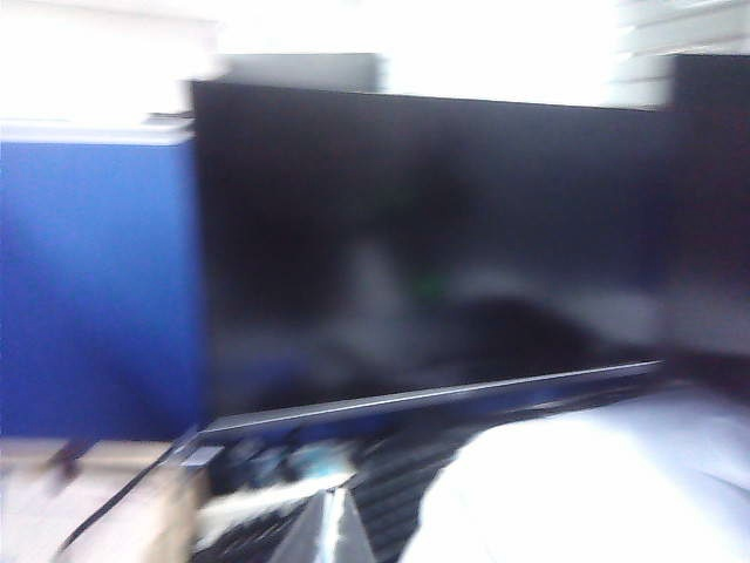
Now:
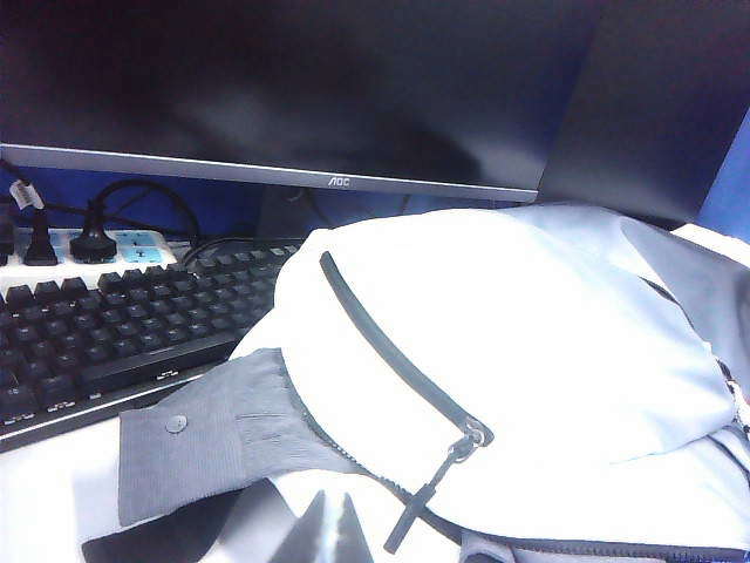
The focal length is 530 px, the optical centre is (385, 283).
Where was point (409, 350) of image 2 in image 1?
out of view
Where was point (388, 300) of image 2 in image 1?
[510, 534]
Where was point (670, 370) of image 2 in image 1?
out of view
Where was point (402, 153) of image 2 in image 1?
[512, 360]
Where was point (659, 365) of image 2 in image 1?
out of view
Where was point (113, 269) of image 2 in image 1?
[301, 492]
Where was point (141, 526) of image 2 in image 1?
out of view
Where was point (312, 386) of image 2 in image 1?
out of view
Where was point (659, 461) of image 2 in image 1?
out of view
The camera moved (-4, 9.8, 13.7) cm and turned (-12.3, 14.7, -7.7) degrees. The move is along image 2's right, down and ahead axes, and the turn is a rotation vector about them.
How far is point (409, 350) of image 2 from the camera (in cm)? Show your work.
Same point in image 1: out of view, so can't triangulate
Depth by eye: about 31.1 cm
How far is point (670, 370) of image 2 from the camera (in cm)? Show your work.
Same point in image 1: out of view, so can't triangulate
Depth by eye: about 34.1 cm
